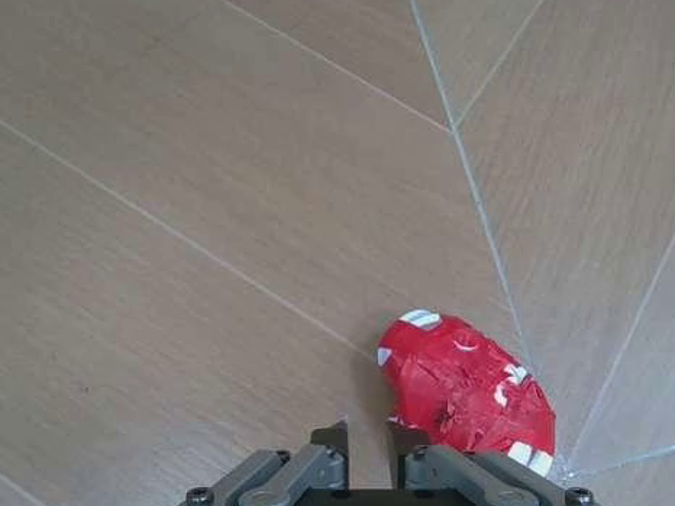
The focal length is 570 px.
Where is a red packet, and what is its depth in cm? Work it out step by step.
Pixel: (467, 389)
Edges: (376, 359), (554, 413)
Span in the image = sqrt((554 - 376)**2 + (413 - 359)**2) = 186 px
Physical span ~ 8.5 cm
Distance from the camera = focal length * physical span / span in the image = 570 * 8.5 / 186 = 26.0 cm
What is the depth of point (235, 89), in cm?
33.0
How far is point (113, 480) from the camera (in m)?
0.262
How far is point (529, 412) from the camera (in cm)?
25.4
